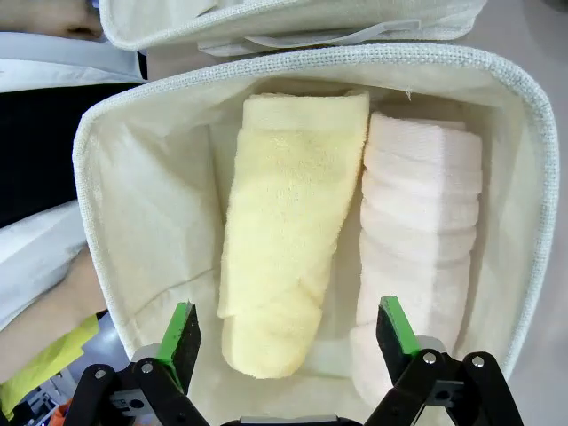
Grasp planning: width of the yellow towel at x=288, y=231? 7.4 cm
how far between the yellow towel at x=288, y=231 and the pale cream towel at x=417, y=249 7.9 cm
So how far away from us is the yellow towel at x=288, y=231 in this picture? 19.6 cm
